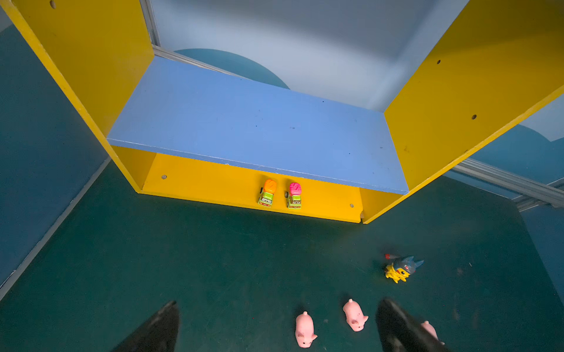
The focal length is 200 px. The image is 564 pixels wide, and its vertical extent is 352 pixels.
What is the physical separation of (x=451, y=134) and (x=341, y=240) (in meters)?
0.258

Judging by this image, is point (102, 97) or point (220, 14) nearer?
point (102, 97)

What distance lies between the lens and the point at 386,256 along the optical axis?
42.1cm

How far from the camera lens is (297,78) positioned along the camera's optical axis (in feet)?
1.623

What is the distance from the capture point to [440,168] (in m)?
0.298

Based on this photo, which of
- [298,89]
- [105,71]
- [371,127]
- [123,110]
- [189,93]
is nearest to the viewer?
[105,71]

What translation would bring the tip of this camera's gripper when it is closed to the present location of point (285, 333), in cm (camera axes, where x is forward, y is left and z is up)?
(23.8, -1.3, -17.3)

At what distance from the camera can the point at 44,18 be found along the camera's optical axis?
0.591 feet

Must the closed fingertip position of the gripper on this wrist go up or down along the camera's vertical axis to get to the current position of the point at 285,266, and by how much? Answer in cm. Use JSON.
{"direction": "down", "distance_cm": 8.7}

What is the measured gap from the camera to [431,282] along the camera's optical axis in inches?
17.31

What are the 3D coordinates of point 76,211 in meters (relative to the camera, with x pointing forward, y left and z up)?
(0.348, 0.356, -0.033)

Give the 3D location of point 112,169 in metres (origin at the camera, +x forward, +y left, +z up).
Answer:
(0.394, 0.330, 0.041)

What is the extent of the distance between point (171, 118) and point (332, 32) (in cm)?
35.7

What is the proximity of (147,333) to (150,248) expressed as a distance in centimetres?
33.0

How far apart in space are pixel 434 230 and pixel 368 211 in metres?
0.210

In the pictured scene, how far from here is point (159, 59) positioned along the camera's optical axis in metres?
0.361

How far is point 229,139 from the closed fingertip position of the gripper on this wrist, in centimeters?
26.8

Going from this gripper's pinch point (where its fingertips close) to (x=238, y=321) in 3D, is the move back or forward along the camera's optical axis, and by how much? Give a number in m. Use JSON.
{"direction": "forward", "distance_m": 0.232}

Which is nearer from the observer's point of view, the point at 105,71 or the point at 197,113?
the point at 105,71

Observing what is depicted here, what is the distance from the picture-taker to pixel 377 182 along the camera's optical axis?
34.4cm

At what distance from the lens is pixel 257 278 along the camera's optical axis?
1.187 feet

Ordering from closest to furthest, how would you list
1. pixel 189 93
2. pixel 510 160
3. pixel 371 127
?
1. pixel 189 93
2. pixel 371 127
3. pixel 510 160

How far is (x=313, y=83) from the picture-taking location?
1.628ft

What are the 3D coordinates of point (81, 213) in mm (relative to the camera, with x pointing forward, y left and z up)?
(348, 347, -36)

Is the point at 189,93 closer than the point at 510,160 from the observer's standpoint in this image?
Yes

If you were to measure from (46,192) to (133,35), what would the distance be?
11.32 inches

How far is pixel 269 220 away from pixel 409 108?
0.341 m
